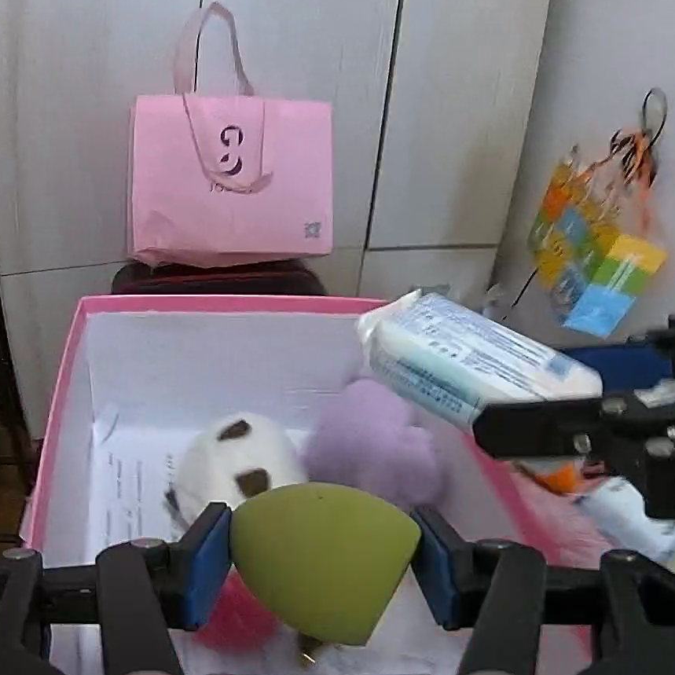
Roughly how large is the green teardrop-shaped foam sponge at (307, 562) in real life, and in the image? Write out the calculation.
Actual size ≈ 3.4 cm
Edge pixels: (279, 618), (347, 487)
Size in pixels = √((347 − 279)² + (618 − 487)²) = 148 px
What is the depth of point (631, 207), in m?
0.842
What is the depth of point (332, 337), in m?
0.384
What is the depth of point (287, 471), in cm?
30.2
